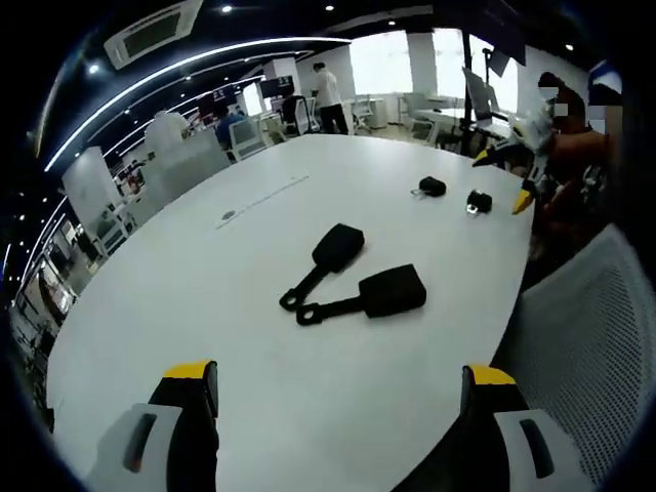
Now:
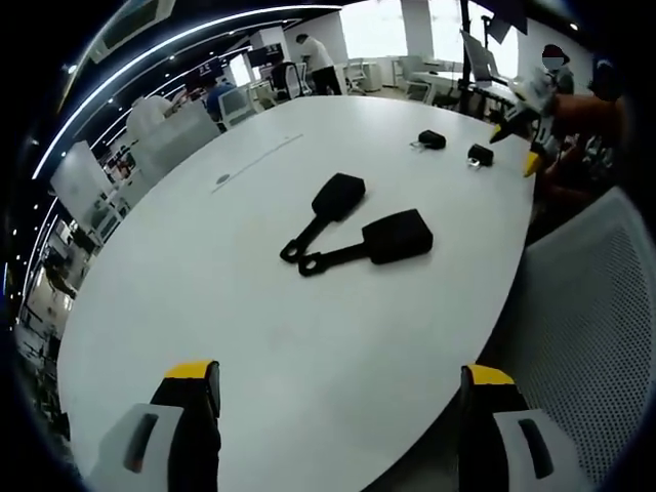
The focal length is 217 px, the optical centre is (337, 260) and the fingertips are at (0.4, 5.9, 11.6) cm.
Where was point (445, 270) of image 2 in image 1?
[436, 323]
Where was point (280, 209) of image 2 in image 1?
[282, 254]
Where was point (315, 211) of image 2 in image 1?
[315, 261]
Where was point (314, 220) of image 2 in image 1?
[313, 270]
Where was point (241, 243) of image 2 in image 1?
[241, 284]
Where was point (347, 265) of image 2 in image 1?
[343, 318]
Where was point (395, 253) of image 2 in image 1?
[389, 308]
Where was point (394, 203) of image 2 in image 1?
[391, 255]
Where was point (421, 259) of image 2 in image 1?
[415, 313]
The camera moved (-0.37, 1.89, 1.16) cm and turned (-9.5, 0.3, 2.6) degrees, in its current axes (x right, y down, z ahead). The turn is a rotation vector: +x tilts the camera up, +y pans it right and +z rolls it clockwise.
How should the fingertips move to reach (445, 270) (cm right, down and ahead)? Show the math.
Match in image 1: (436, 323)
Lens distortion: too large to triangulate
Depth by eye ≈ 22.3 cm
Right of the camera ≈ 12.2 cm
Down from the camera ≈ 1.1 cm
Offset = (right, down, depth) - fingertips = (12.2, 1.1, 22.3) - (0.4, 5.9, 11.6) = (11.8, -4.8, 10.7) cm
Between the fingers? no
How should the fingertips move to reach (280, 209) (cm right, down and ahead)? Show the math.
Match in image 1: (282, 254)
Lens distortion: too large to triangulate
Depth by eye ≈ 32.4 cm
Right of the camera ≈ -8.8 cm
Down from the camera ≈ -7.9 cm
Offset = (right, down, depth) - fingertips = (-8.8, -7.9, 32.4) - (0.4, 5.9, 11.6) = (-9.2, -13.8, 20.8) cm
Between the fingers? no
